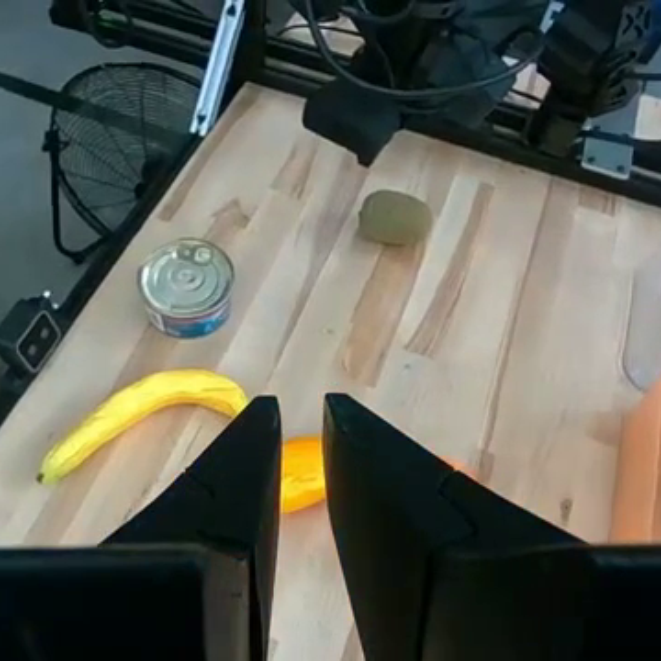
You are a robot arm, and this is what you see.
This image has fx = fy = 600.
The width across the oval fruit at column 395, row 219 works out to 0.05 metres.
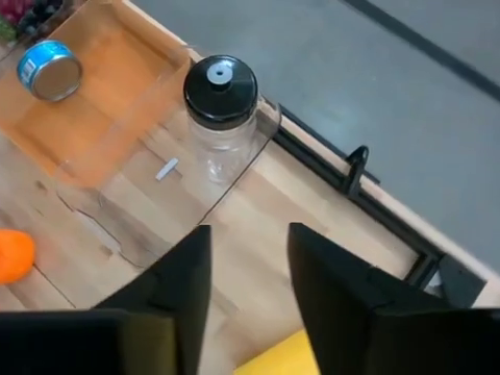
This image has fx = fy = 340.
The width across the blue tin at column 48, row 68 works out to 0.08 metres.
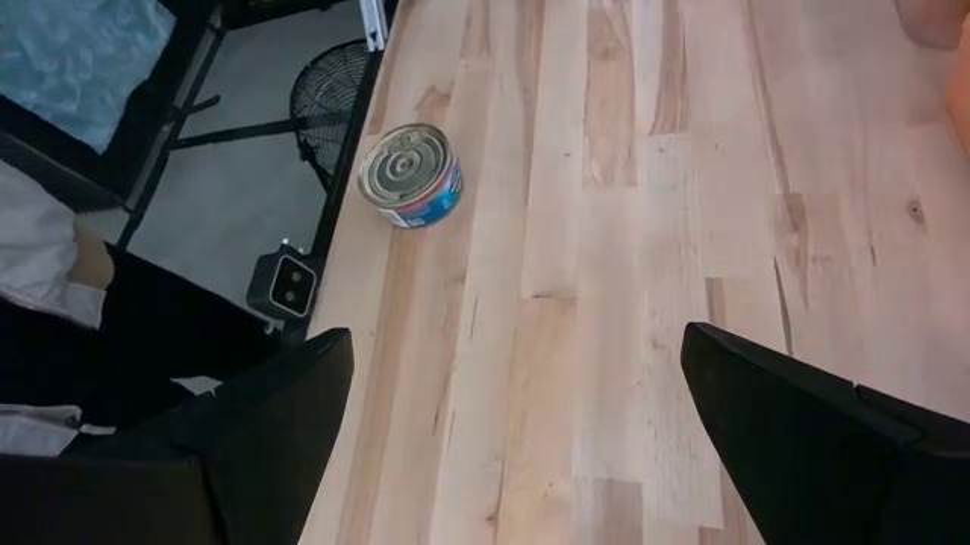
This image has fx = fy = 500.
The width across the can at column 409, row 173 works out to 0.09 metres.
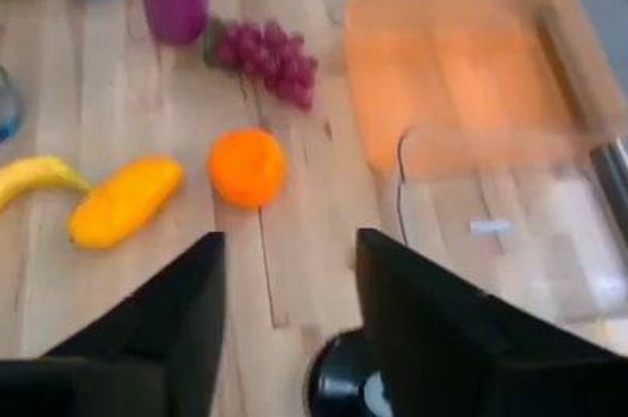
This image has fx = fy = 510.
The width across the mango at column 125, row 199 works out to 0.05 metres.
